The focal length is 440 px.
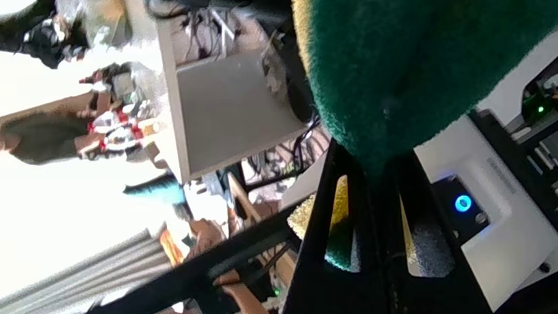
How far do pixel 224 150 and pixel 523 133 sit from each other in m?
1.353

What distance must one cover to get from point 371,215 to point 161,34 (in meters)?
1.407

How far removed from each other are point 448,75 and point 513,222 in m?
0.338

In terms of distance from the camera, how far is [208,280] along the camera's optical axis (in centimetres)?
27.3

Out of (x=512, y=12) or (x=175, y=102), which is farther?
(x=175, y=102)

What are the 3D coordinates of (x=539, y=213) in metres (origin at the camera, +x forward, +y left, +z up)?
(0.415, -0.263, -0.057)

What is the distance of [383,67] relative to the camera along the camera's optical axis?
9.3cm

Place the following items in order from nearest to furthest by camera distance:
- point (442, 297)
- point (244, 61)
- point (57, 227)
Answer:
1. point (442, 297)
2. point (244, 61)
3. point (57, 227)

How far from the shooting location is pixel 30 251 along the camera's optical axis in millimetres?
4833

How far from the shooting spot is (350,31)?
89mm

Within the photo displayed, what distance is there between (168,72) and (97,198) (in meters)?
3.824

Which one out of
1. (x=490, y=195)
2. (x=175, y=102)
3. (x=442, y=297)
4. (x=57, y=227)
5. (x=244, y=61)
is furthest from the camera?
(x=57, y=227)

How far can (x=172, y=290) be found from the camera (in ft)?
0.877

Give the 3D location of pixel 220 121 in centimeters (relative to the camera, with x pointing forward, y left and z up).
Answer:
(216.6, 27.0, 16.5)

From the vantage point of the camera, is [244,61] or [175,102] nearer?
[175,102]

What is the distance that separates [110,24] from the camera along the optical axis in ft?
5.112

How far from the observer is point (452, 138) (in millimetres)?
400

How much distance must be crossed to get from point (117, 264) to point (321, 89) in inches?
224.61

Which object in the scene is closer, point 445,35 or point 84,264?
point 445,35

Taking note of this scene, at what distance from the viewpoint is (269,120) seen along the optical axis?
2.248 m

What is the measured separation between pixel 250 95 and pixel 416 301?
229.9 cm

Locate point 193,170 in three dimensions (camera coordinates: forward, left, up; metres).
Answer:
(1.916, 0.354, -0.058)

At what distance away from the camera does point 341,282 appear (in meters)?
0.079
